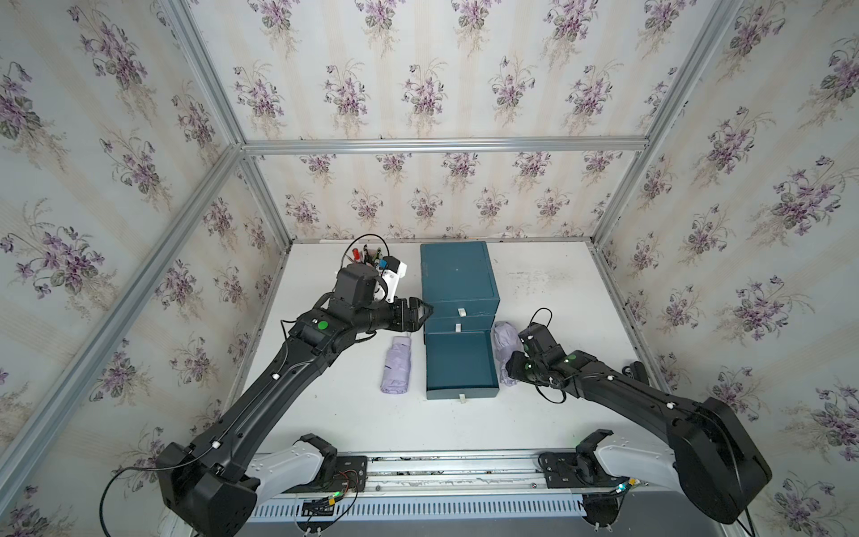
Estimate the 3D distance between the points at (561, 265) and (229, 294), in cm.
107.3
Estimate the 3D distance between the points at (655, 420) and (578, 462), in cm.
26.9
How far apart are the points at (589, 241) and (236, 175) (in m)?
1.242
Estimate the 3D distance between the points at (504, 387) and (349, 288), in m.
0.558
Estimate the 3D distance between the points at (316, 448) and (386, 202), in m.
0.783
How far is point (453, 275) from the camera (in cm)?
83.8
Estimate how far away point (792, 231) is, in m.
0.643
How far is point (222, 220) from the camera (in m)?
0.905
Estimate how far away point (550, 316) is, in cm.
75.9
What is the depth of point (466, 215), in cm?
120.4
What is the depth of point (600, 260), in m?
1.227
